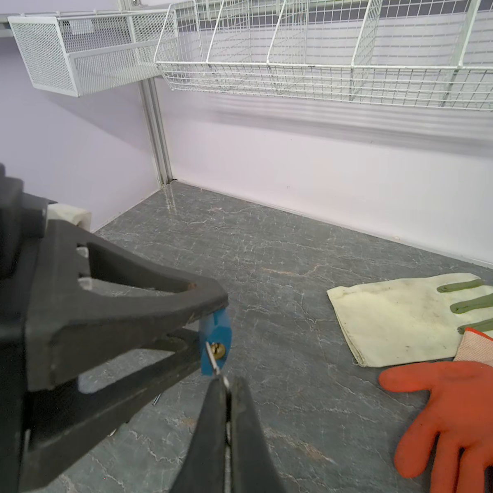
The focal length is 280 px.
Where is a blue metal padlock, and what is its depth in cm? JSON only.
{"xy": [214, 324], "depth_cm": 11.8}
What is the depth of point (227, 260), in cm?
54.7
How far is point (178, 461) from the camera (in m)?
0.30
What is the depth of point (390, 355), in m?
0.37
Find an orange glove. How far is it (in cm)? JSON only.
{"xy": [474, 411], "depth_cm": 29.8}
